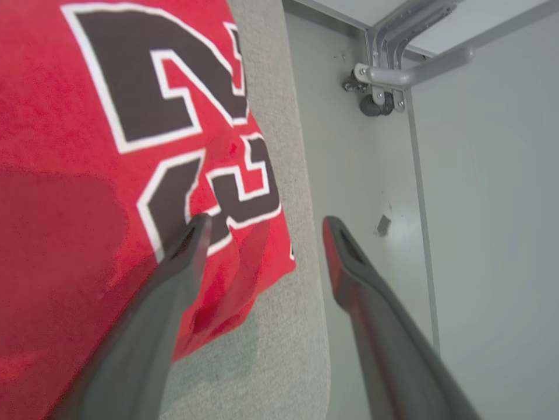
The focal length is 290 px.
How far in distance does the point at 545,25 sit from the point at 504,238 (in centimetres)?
43.6

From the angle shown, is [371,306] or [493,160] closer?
[371,306]

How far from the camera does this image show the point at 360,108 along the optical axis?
791 mm

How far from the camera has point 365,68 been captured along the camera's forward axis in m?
0.73

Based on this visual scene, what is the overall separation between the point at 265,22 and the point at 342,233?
207 millimetres

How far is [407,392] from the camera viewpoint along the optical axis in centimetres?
5.3

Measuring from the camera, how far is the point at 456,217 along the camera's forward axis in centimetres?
74.2

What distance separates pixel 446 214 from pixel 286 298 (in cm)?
70.6

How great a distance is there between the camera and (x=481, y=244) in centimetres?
70.6

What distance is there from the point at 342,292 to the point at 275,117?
179mm

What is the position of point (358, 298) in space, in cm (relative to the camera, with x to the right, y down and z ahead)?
(2.0, 2.2, 7.3)

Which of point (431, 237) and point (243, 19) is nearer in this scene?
point (243, 19)

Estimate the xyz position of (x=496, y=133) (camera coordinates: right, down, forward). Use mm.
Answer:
(478, -169, 630)

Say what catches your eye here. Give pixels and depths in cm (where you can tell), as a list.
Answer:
- metal frame leg (393, 64): 79.5 cm
- garment (26, 192)

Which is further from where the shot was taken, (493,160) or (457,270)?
(457,270)

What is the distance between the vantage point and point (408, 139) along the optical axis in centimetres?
85.7

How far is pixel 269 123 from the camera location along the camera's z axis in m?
0.23

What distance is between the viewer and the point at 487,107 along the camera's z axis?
63.4 cm
